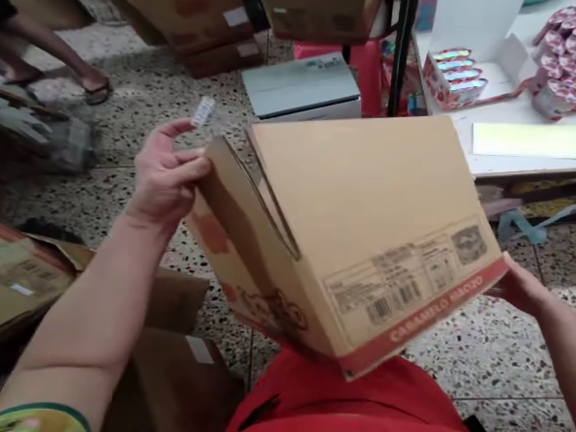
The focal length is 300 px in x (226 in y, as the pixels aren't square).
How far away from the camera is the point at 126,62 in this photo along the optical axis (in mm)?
1805

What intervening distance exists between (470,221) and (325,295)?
0.258 metres

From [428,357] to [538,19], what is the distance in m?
1.385

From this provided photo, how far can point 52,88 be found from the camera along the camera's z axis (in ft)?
6.156

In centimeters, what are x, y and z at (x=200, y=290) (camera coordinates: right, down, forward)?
(-32.4, 38.3, 124.0)

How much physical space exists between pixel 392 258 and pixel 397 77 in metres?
0.933

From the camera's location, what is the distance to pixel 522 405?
0.883 metres

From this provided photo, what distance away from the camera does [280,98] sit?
0.910 metres

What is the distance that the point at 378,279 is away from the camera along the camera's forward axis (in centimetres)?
29.5

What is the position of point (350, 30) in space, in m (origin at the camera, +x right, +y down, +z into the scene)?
(0.196, -0.738, 0.923)

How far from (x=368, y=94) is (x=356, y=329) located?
1274 millimetres

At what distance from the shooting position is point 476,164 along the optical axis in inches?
22.89

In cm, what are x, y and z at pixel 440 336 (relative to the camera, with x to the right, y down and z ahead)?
(56.7, 59.5, 102.2)

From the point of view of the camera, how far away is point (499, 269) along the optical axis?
0.391 metres

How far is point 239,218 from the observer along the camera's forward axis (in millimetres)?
324

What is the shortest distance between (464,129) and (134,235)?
0.656 metres

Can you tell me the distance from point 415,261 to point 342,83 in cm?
81.2

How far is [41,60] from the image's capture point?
1799mm
